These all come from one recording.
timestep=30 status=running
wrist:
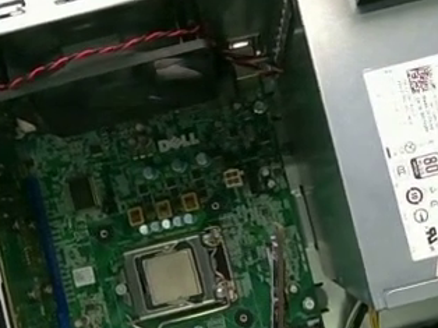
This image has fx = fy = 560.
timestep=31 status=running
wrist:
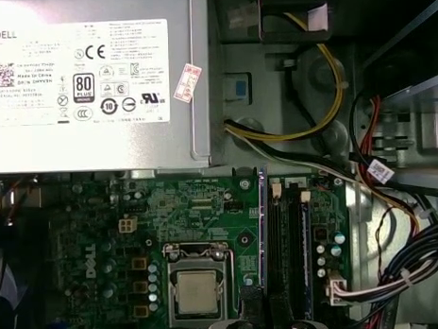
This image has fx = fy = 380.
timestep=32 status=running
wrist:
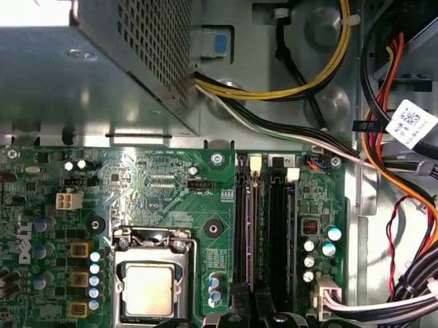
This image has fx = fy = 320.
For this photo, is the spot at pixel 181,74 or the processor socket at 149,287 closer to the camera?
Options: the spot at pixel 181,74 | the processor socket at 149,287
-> the spot at pixel 181,74
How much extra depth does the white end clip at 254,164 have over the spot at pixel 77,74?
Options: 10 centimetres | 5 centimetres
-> 10 centimetres
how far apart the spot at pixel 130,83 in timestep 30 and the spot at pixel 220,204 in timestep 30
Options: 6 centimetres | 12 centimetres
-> 12 centimetres
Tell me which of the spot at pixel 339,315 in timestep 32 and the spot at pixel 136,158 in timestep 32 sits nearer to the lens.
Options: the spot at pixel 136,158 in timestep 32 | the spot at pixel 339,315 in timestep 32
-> the spot at pixel 339,315 in timestep 32
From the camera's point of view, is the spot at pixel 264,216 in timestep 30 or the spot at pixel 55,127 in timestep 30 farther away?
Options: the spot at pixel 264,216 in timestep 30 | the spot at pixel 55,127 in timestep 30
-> the spot at pixel 264,216 in timestep 30
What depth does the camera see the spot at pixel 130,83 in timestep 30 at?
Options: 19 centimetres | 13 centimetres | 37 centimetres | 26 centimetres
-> 26 centimetres
